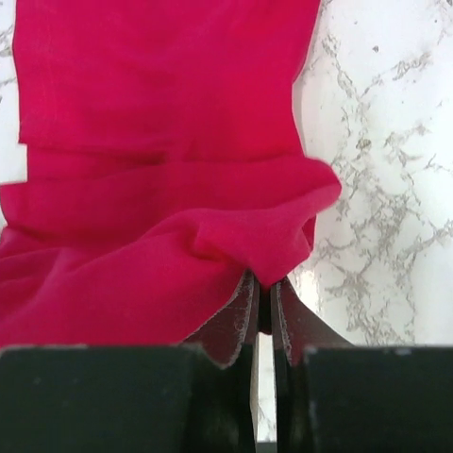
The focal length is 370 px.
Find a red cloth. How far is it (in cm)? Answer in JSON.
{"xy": [173, 183], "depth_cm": 26.5}
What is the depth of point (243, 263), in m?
0.140
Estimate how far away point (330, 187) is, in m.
0.267
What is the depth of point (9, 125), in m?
0.281
